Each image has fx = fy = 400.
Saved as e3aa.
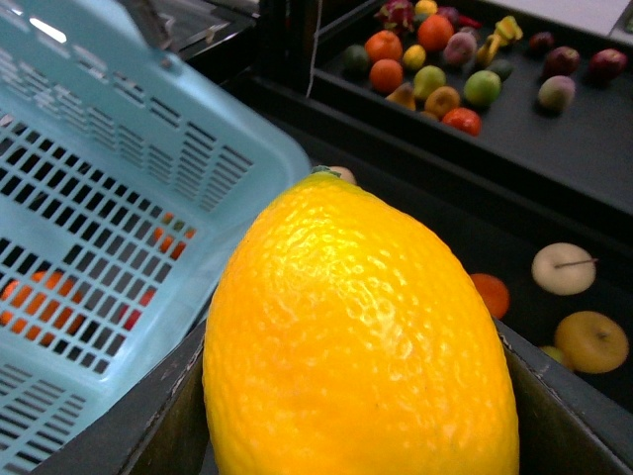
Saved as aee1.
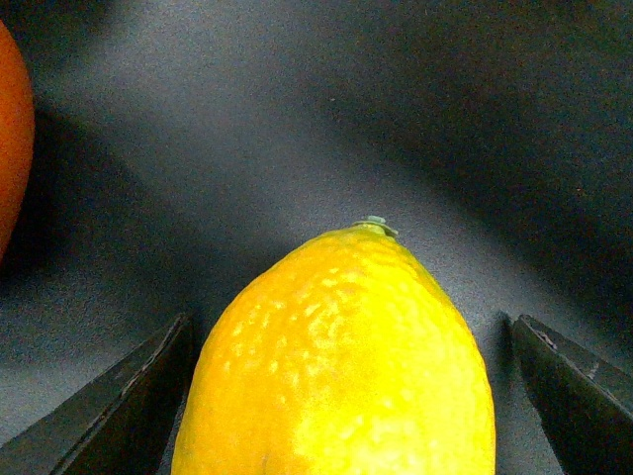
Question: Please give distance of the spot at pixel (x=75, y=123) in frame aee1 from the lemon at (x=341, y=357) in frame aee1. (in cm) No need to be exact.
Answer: 11 cm

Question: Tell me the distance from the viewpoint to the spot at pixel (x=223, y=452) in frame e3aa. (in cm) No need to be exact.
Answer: 7 cm

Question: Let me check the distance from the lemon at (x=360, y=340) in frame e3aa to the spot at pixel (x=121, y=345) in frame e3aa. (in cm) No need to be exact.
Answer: 40 cm

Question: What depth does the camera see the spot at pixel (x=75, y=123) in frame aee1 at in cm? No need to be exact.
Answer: 12 cm

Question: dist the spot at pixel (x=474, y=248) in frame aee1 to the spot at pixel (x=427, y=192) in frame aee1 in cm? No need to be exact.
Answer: 2 cm

